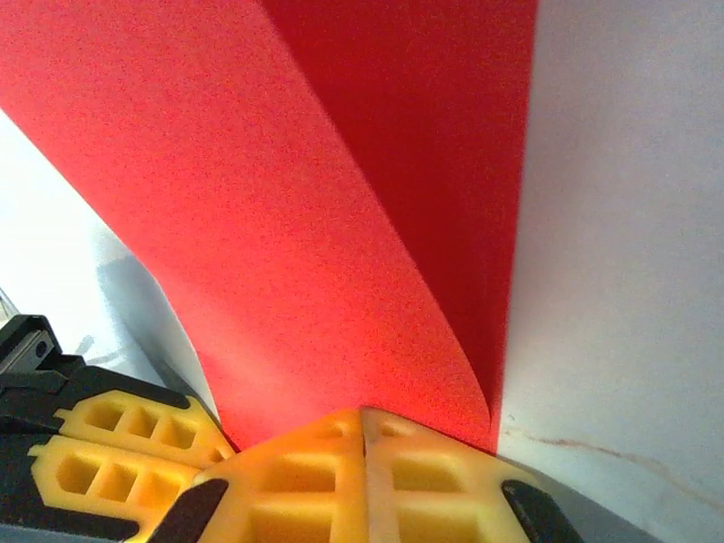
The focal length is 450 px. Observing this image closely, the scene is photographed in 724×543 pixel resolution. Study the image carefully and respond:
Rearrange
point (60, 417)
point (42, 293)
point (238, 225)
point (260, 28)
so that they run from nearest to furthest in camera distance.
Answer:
point (260, 28)
point (238, 225)
point (60, 417)
point (42, 293)

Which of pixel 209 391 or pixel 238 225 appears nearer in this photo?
pixel 238 225

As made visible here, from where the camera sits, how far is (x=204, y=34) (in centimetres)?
6.3

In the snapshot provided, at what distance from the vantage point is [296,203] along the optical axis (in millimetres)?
72

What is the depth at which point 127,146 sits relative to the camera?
0.090 meters

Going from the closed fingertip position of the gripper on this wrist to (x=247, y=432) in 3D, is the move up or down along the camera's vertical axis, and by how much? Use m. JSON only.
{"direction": "down", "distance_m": 0.019}

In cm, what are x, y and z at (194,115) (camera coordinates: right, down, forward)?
(-2.8, -2.6, 7.4)

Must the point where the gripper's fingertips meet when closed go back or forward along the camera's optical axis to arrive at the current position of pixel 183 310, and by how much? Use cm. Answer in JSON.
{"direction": "forward", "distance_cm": 3.0}

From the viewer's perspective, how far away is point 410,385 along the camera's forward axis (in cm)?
7.8

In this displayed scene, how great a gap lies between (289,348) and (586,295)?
0.210 ft

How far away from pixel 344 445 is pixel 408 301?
2.7 centimetres

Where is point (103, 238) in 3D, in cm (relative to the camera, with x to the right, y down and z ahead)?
(-10.3, -1.3, 17.7)

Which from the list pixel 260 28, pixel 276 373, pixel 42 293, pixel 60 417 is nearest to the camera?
pixel 260 28

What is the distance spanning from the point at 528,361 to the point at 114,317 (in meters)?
0.205

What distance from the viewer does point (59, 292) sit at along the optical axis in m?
0.292

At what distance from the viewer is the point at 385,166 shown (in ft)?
0.196

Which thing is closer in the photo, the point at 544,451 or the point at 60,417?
the point at 544,451

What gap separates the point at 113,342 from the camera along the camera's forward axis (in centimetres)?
23.1

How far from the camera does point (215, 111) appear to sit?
71mm

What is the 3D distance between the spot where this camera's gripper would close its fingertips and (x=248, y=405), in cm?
5.3

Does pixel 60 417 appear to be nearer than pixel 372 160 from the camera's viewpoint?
No

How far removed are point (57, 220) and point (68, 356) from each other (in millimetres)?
81

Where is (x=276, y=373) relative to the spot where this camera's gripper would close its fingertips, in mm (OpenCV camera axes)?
(-22, -8, 15)

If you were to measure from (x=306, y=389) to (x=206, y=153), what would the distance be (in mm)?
57

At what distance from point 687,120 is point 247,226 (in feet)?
0.218

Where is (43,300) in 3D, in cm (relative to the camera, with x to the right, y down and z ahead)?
(-25.6, 2.3, 35.7)

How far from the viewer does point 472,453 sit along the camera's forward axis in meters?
0.071
